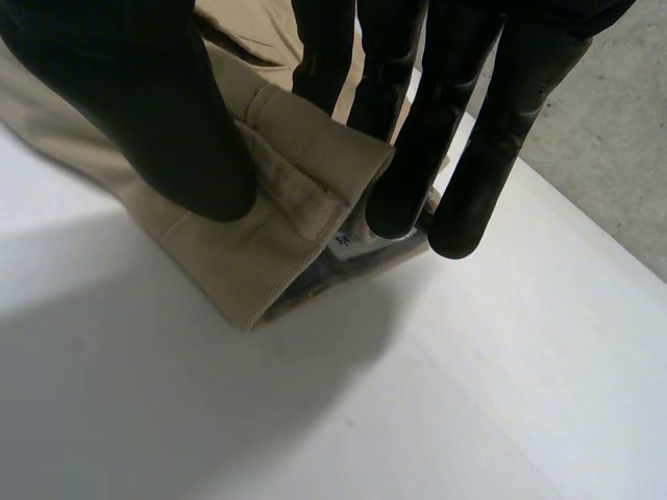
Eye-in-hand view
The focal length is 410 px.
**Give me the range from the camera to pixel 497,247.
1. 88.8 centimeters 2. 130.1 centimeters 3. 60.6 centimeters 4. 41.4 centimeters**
4.

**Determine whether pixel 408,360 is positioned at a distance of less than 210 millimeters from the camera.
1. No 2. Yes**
1.

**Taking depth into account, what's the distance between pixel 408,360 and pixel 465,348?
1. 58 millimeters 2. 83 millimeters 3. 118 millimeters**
1.

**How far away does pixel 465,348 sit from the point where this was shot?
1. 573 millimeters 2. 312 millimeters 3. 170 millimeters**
2.

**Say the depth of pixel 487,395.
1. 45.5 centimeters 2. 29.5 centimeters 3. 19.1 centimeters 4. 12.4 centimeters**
2.

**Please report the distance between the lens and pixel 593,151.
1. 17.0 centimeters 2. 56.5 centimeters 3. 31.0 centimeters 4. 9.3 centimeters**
2.

